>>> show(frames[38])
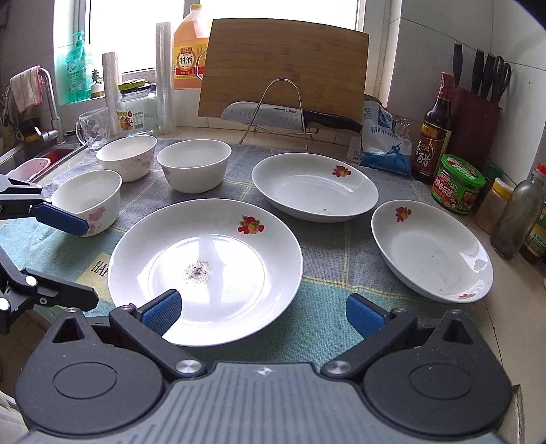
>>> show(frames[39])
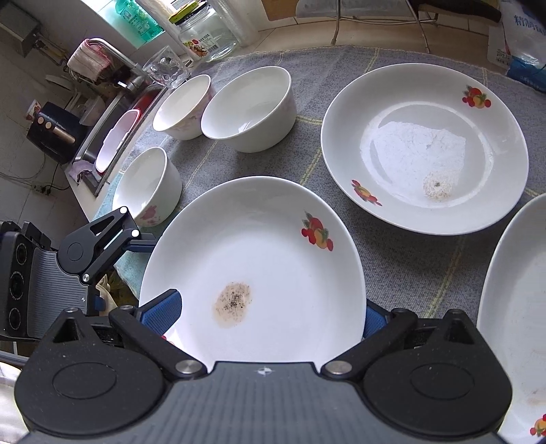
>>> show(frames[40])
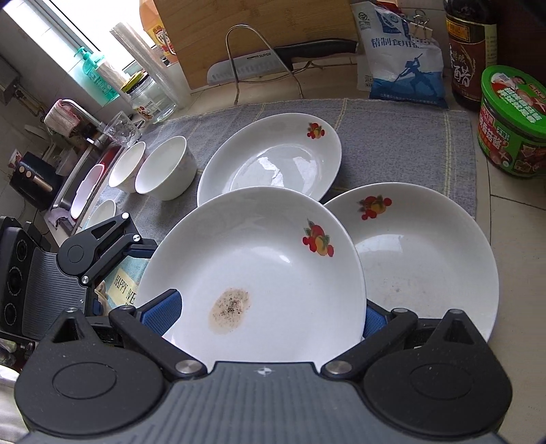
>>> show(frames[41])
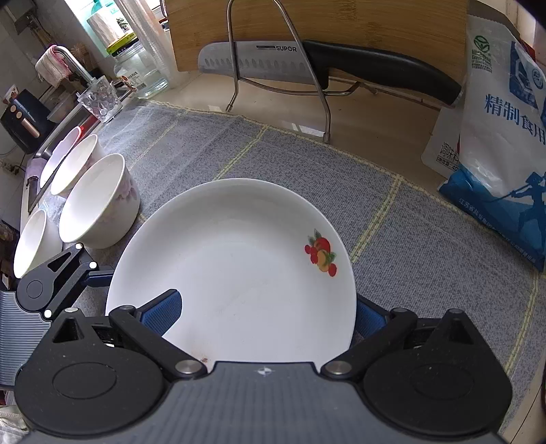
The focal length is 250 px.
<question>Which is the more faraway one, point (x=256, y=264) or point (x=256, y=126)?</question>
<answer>point (x=256, y=126)</answer>
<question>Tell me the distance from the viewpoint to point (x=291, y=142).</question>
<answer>23.5 cm</answer>
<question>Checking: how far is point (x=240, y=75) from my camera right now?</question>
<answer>25.4 cm</answer>
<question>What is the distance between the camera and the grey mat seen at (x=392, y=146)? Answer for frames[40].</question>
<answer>25.3 cm</answer>
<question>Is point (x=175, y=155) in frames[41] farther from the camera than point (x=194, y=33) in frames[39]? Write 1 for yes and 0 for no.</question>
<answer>0</answer>
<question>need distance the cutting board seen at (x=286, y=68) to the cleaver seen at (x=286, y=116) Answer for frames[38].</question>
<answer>11.4 cm</answer>
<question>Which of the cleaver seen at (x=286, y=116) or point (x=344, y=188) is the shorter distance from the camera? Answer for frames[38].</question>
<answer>point (x=344, y=188)</answer>
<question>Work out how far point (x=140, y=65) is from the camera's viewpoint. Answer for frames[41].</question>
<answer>37.5 cm</answer>
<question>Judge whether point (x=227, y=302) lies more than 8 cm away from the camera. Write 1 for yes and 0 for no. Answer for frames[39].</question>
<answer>1</answer>
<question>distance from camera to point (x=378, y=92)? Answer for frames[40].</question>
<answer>28.5 cm</answer>
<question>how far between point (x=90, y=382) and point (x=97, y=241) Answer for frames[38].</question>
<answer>28.8 cm</answer>
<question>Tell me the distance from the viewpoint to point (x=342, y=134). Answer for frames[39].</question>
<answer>20.7 cm</answer>
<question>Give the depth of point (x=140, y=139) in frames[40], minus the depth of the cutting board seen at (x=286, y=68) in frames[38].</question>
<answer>15.8 cm</answer>
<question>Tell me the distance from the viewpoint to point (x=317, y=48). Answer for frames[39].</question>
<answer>30.7 cm</answer>
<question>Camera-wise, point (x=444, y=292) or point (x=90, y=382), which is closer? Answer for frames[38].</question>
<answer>point (x=90, y=382)</answer>
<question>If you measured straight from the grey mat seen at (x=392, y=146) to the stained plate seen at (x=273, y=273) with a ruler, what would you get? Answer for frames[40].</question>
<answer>20.7 cm</answer>
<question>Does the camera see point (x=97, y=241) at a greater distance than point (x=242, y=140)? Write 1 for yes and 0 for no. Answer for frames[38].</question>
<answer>0</answer>
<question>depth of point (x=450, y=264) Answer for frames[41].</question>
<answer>13.9 cm</answer>
